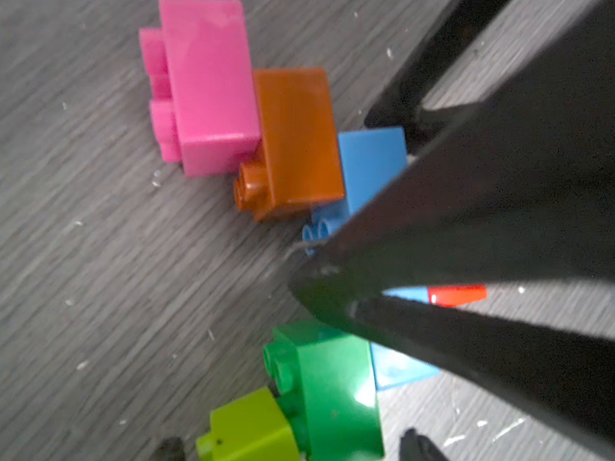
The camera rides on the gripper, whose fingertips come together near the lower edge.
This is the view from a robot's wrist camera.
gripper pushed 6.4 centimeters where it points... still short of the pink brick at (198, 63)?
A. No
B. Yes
A
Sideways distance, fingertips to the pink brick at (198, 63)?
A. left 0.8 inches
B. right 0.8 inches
A
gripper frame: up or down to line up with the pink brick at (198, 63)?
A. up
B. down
A
